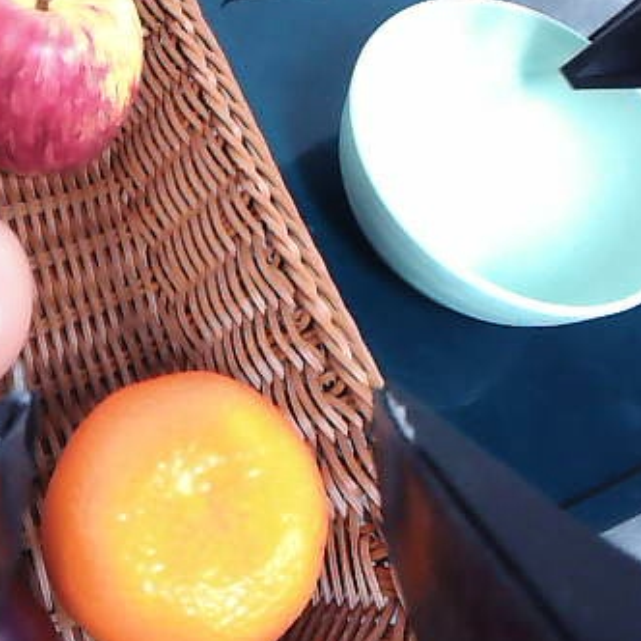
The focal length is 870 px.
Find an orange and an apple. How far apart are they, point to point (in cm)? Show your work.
Orange: at (184, 518), depth ~ 22.3 cm
Apple: at (35, 26), depth ~ 26.9 cm
Difference in the image plane ~ 14.2 cm
Depth difference = 26.9 - 22.3 = 4.6 cm
Total distance = sqrt(difference in the image plane**2 + depth difference**2) = sqrt(14.2**2 + 4.6**2) = 14.9 cm
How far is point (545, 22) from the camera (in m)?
0.367
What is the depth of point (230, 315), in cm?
29.3
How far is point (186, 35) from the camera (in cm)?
30.8
